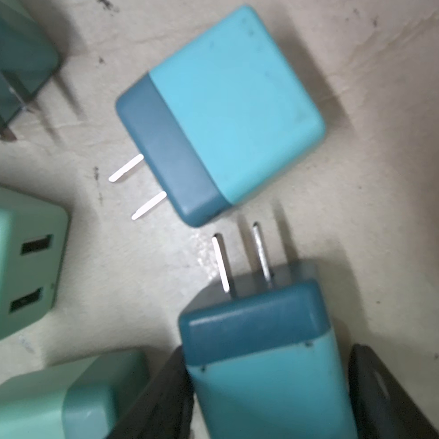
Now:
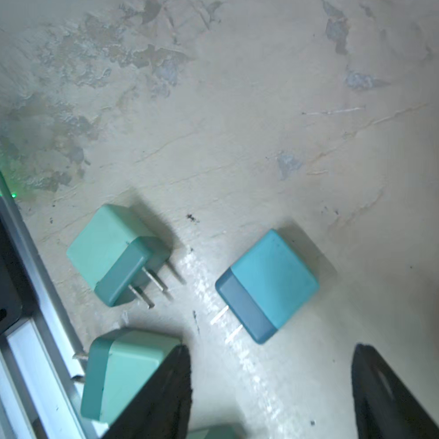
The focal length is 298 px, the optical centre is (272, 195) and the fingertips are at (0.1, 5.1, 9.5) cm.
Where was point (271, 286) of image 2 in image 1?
[228, 117]
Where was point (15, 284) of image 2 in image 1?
out of view
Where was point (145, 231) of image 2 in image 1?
out of view
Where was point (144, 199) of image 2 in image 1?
out of view
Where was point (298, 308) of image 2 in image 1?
[277, 172]
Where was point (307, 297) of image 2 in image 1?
[297, 148]
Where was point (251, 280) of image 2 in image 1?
[187, 99]
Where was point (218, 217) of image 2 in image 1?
[155, 6]
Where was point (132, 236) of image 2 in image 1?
out of view
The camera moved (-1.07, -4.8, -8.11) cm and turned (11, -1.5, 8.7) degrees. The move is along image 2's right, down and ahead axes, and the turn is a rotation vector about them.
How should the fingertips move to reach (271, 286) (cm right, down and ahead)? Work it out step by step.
In image 1: (228, 117)
Lens distortion: small, but non-square pixels can throw off triangulation
Estimated depth ~ 16.0 cm
Right of the camera ~ -0.1 cm
Down from the camera ~ 4.6 cm
From the fingertips = (right, down, depth) - fingertips = (-0.1, 4.6, 16.0) - (0.1, 5.1, 9.5) = (-0.2, -0.5, 6.5) cm
Between the fingers? no
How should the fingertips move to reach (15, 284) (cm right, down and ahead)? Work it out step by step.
In image 1: out of view, so can't triangulate
Estimated depth ~ 20.1 cm
Right of the camera ~ -17.5 cm
Down from the camera ~ 5.6 cm
From the fingertips = (right, down, depth) - fingertips = (-17.5, 5.6, 20.1) - (0.1, 5.1, 9.5) = (-17.6, 0.5, 10.6) cm
Between the fingers? no
